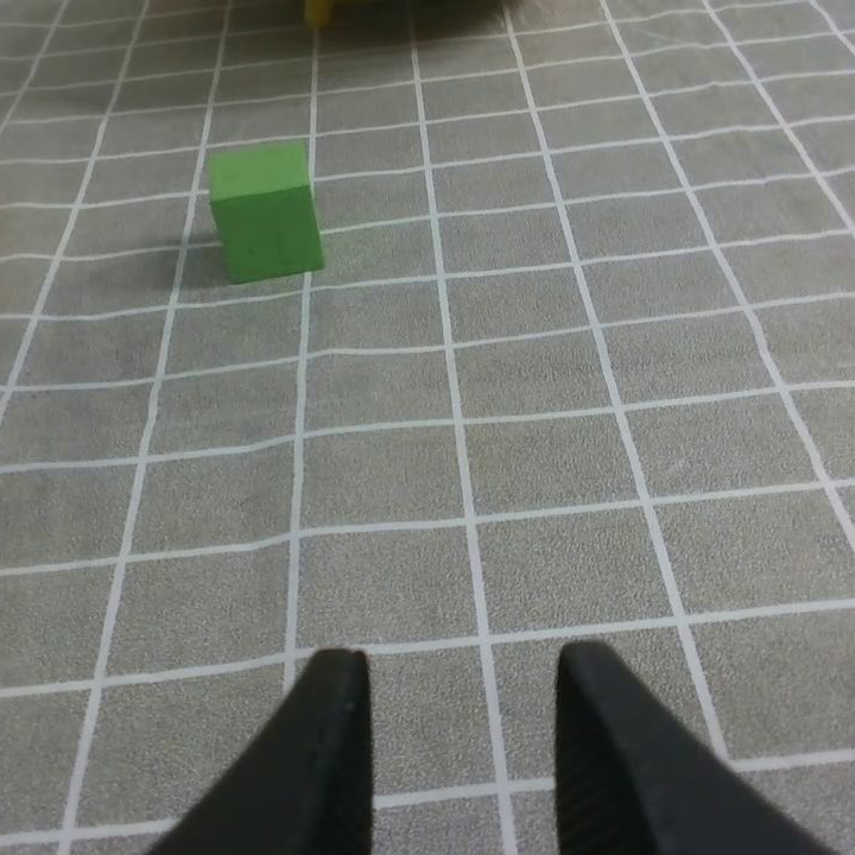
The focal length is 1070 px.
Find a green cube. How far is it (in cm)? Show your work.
Location: (263, 191)
Opposite edges: (253, 149), (275, 277)
Span in the image = √((275 − 253)² + (277 − 149)²) = 130 px
Physical span ≈ 4.8 cm
Distance = focal length × physical span ÷ span in the image = 1070 × 4.8 ÷ 130 = 39.5 cm
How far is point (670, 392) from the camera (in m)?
0.334
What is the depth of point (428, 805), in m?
0.240
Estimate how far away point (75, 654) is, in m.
0.281
